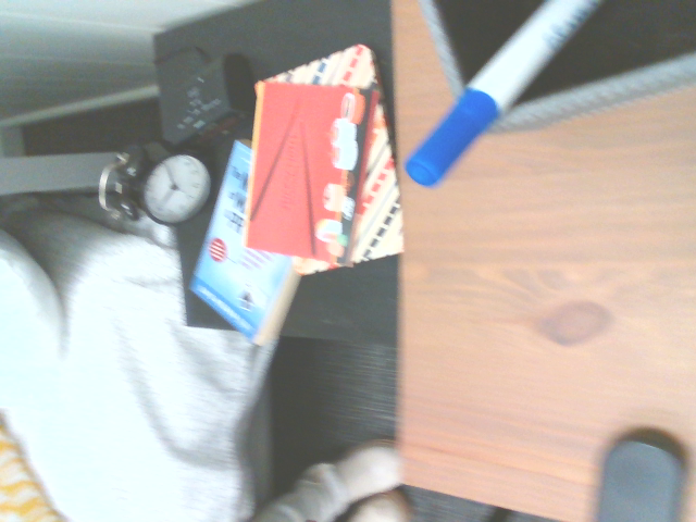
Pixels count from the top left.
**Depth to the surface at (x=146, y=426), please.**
84.9 centimeters

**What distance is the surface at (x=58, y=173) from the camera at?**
78.8 centimeters

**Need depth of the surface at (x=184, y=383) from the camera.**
83.7 centimeters

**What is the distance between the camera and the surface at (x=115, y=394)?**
86.0 centimeters

